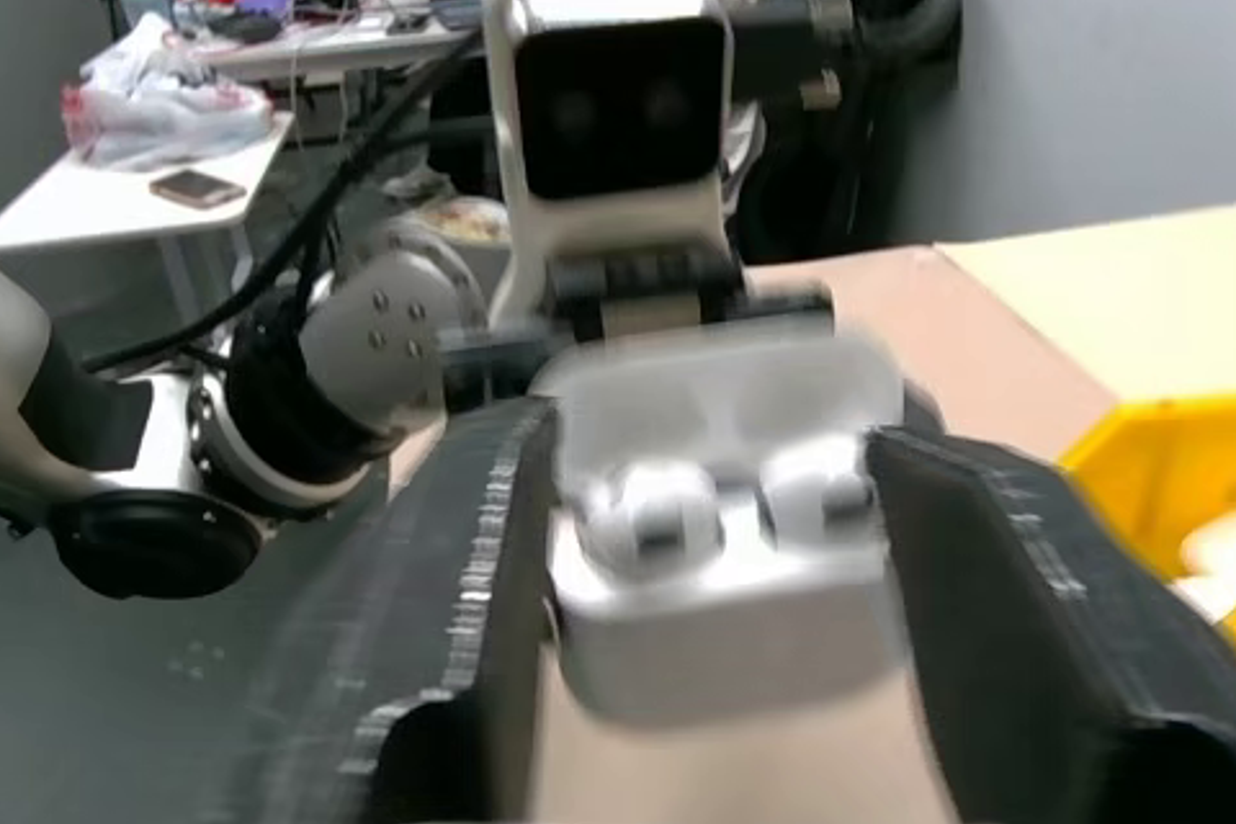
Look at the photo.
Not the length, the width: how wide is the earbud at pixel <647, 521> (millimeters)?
17

